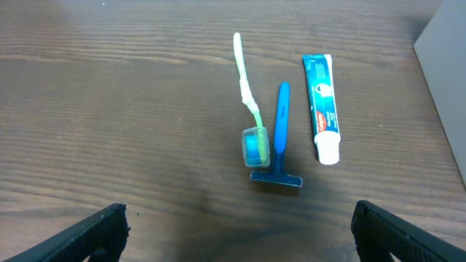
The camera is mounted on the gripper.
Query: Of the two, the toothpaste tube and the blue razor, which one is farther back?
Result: toothpaste tube
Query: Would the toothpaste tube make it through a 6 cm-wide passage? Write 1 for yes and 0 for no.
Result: 1
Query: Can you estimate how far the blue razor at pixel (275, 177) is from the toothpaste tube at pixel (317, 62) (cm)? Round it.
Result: 14
